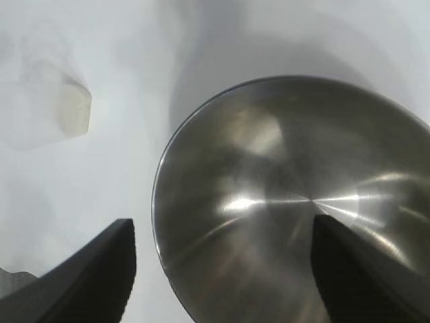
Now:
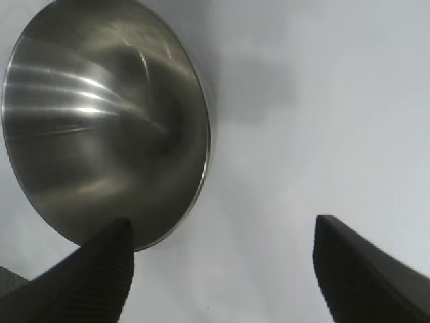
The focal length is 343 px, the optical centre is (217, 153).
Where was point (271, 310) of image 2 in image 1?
out of view
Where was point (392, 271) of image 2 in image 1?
on the gripper
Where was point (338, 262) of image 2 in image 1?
on the gripper
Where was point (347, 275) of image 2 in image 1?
on the gripper
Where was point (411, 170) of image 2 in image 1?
out of view
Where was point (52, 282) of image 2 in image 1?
on the gripper
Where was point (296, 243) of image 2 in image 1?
hidden
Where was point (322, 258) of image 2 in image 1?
on the gripper
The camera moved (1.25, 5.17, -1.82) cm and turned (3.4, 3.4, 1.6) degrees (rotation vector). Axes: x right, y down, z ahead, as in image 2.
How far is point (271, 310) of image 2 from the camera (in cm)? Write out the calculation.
Match in image 1: out of view, so can't triangulate
Depth by eye ≈ 34.6 cm
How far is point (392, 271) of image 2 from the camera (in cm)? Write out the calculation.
Match in image 1: it moves with the camera, so can't triangulate
Depth by eye ≈ 8.2 cm
